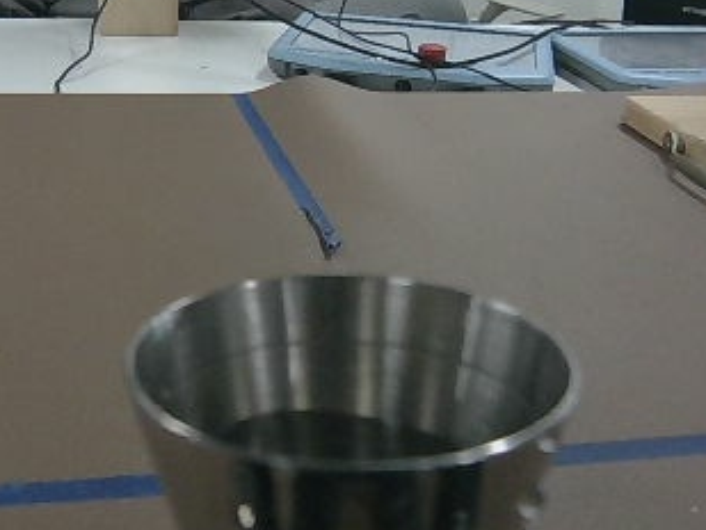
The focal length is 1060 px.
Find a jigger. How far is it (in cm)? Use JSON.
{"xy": [350, 432], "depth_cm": 14.2}
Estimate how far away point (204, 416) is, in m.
0.134
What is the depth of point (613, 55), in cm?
117.9
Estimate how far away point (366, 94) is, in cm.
69.7
